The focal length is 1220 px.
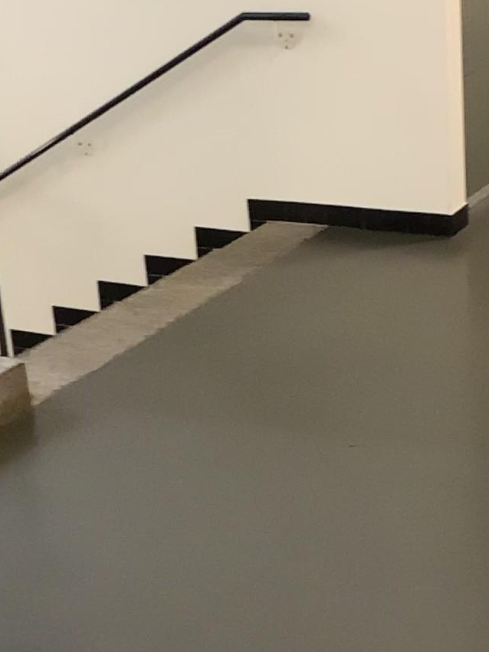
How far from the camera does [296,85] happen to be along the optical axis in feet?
16.2

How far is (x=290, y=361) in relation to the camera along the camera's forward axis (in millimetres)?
3793

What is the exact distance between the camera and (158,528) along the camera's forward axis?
2.90m

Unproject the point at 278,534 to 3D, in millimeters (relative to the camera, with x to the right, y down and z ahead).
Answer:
(80, 479, 2835)

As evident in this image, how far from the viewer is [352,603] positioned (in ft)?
8.37

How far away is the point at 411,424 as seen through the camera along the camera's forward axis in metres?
3.31

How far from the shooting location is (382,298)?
4.25 m

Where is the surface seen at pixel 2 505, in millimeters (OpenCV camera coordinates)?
(-593, 441, 3079)

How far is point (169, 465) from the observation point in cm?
321

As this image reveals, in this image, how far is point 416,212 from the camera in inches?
193

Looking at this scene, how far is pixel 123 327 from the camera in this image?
4204mm
